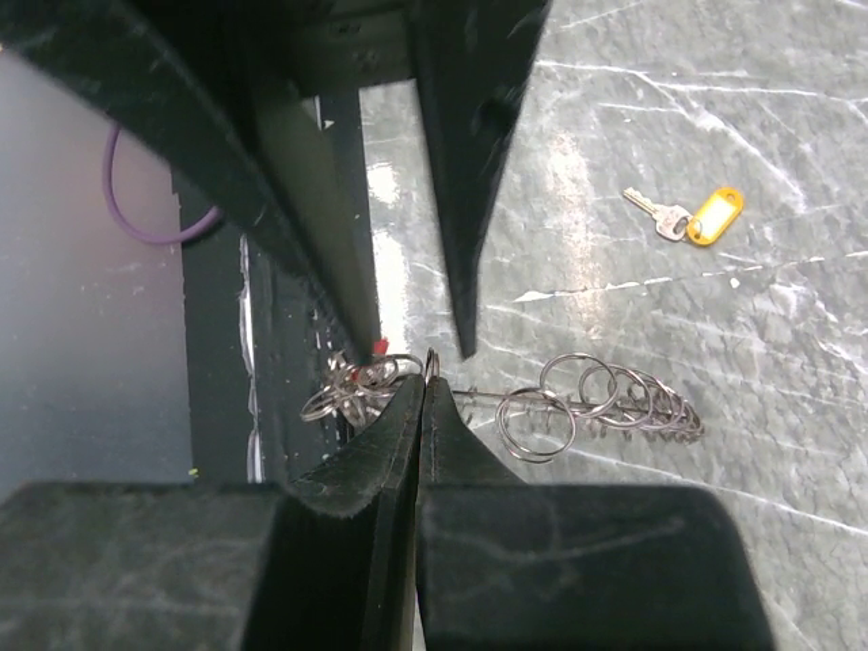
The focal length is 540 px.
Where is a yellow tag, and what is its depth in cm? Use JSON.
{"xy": [724, 204], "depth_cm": 37.5}
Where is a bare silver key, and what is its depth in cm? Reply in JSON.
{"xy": [670, 217], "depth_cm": 38.0}
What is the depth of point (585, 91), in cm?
40.6
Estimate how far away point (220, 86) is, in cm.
8.8
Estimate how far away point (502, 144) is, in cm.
10.1
